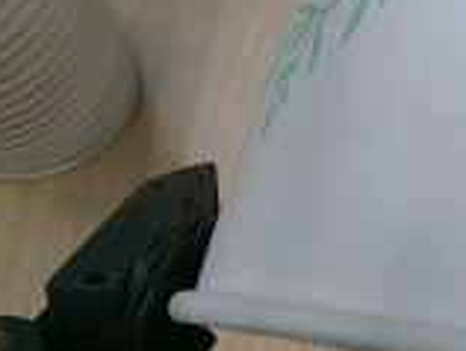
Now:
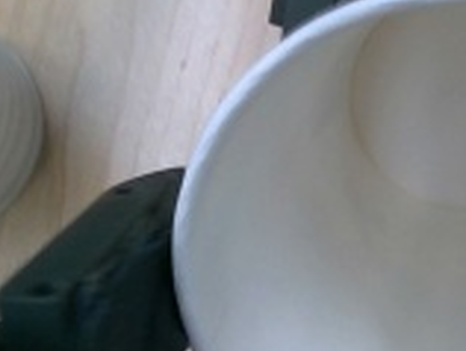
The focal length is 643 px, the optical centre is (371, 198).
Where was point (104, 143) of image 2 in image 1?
[189, 100]
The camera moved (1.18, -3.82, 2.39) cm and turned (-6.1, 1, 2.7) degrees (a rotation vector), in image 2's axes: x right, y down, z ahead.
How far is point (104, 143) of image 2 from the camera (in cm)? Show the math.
Match in image 1: (189, 100)
Lens distortion: small
Without the rotation = (189, 100) rotated by (6.1, -1, -2.7) degrees = (167, 37)
Parallax in y = 37 − 143 = -106 px
Pixels from centre = 37 − 198 = -161 px
Depth = (focal length × move down − pixels from centre × move ahead) / parallax = (643 × (-3.82) − (-161) × 2.39) / (-106) = (-2456.26 − (-384.79)) / (-106) = -2071.47 / (-106) = 19.5 cm
